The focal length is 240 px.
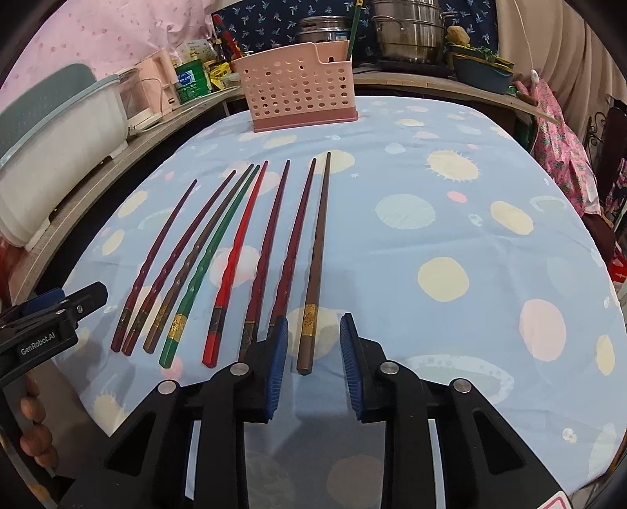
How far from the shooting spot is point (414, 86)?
497 mm

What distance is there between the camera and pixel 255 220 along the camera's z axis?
205 millimetres

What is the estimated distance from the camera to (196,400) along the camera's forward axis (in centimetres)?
6.6

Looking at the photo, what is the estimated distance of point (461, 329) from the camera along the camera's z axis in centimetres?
11.6

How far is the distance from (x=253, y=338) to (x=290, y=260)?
6.0 cm

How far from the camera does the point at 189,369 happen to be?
0.412ft

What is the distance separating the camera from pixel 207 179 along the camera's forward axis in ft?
0.921

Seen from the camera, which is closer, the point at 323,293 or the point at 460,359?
the point at 460,359

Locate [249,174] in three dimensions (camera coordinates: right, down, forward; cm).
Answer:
(-7.7, -10.4, 26.5)

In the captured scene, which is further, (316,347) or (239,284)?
(239,284)

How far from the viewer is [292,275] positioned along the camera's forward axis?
0.525ft

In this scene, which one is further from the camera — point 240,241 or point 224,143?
point 224,143

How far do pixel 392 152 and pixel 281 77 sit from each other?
219 millimetres

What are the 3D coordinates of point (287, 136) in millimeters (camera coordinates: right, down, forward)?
(-41, -189, 327)

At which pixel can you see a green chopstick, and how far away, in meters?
(213,250), 0.187 meters

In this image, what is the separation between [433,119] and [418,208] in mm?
271

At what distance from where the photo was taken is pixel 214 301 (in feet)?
0.514

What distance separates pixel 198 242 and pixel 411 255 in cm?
17.4
